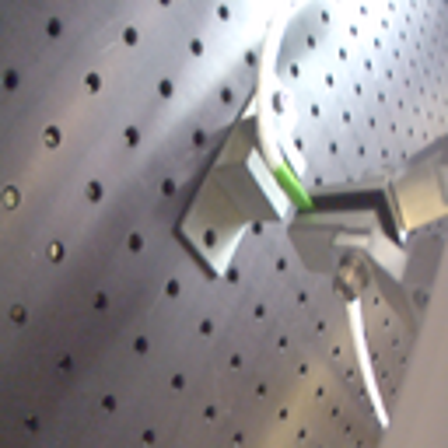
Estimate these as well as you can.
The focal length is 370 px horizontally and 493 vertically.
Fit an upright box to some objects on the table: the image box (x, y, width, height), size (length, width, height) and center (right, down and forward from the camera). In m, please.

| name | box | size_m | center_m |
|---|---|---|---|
| silver metal bracket | [178, 119, 112, 157] | [0.053, 0.031, 0.029] | [0.009, -0.009, 0.173] |

